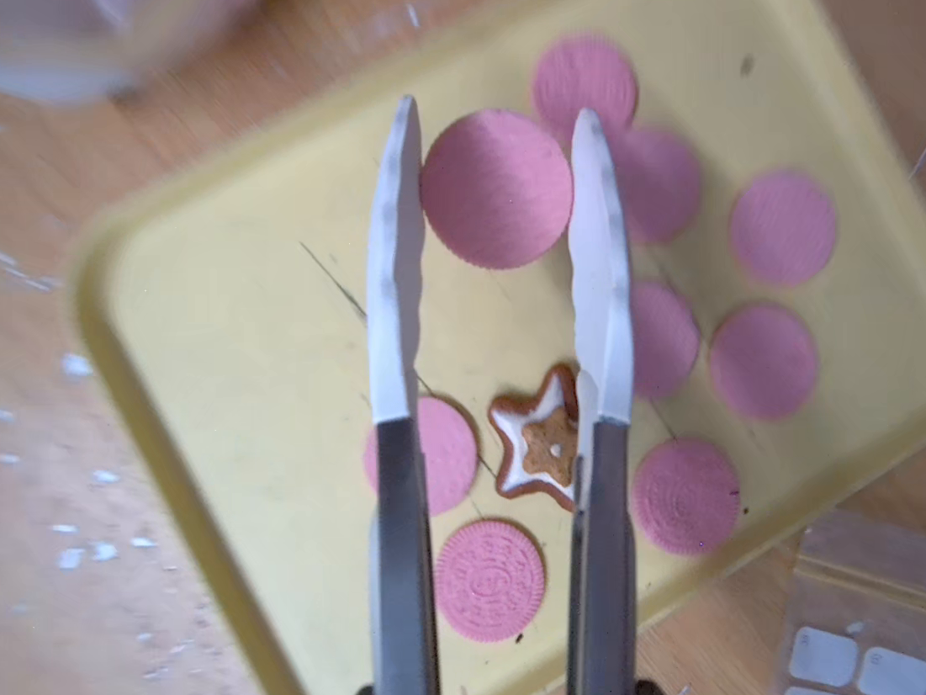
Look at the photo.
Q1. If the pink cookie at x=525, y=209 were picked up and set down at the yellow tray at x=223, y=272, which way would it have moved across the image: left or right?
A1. Left

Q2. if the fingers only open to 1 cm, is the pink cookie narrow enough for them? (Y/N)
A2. N

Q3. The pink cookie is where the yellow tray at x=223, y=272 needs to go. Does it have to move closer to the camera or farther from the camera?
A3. Closer

